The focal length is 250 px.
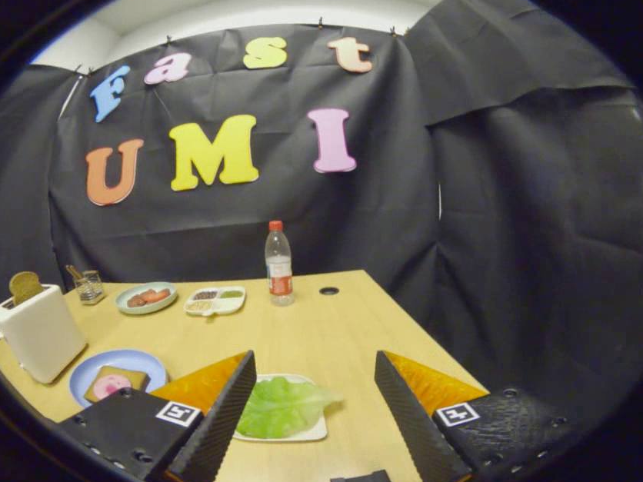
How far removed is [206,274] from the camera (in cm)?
90.4

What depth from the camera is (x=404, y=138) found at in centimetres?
90.4

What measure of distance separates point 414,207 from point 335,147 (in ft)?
1.368

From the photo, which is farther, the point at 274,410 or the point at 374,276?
the point at 374,276

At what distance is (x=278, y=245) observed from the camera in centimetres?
59.0

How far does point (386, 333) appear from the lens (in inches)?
17.07

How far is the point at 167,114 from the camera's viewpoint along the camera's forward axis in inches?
30.06

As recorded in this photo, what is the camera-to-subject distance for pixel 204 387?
0.087 m

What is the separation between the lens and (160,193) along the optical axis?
822 millimetres

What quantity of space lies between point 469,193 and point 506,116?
1.154 feet

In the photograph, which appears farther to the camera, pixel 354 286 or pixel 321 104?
pixel 321 104

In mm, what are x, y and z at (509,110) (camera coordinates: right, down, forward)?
(539, -437, 446)

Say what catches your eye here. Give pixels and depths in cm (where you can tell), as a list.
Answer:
- toaster [40, 333]
- table [318, 333]: 45.6 cm
- bottle [279, 264]: 59.2 cm

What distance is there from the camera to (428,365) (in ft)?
1.012

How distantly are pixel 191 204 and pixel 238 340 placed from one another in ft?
2.196

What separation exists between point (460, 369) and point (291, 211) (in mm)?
810

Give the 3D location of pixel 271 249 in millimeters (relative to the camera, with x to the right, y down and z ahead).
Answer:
(-121, 23, 587)

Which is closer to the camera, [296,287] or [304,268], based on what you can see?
[296,287]
